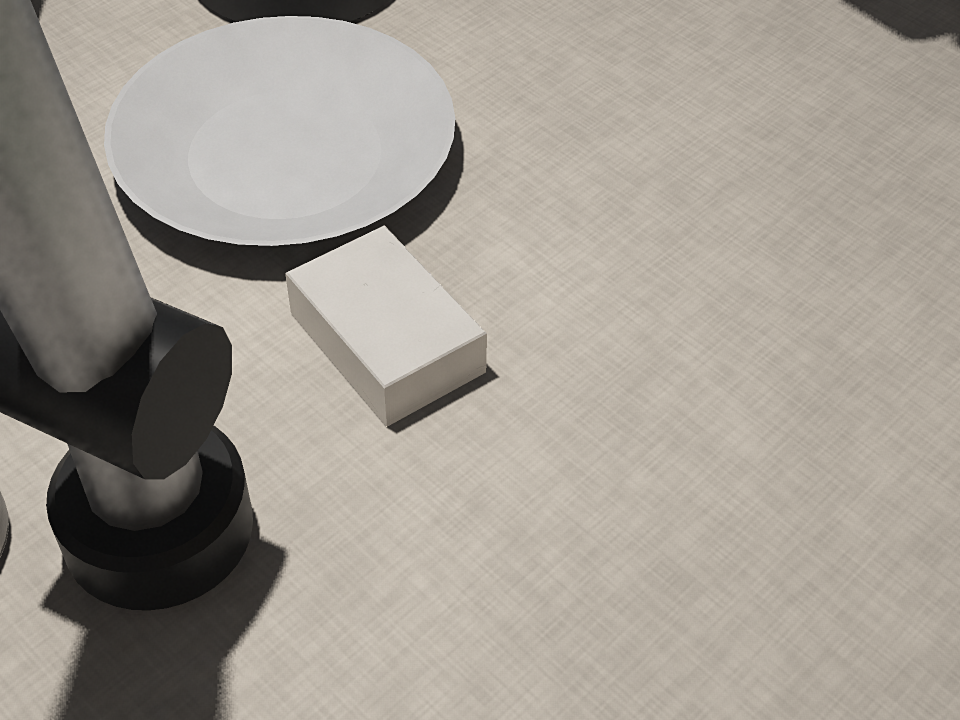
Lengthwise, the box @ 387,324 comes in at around three inches.
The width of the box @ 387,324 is two inches.
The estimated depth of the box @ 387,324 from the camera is twenty-two inches.
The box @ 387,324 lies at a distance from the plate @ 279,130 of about six inches.
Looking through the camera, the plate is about twenty-seven inches away.
